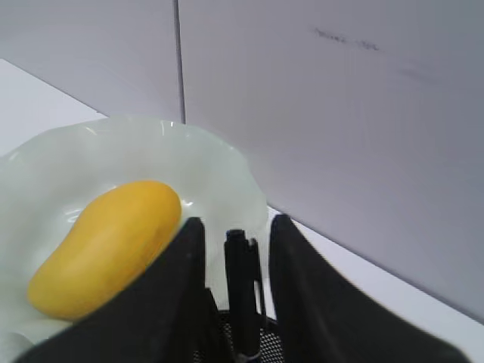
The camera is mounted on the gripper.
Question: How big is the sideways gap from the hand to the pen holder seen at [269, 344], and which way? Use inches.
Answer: right 0.7

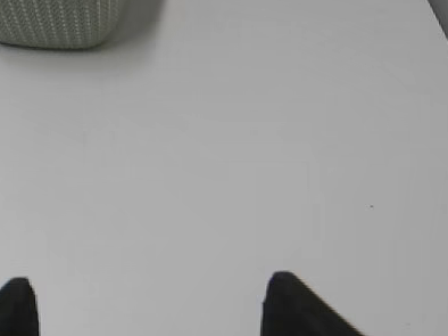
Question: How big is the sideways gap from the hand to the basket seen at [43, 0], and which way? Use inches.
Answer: left 3.1

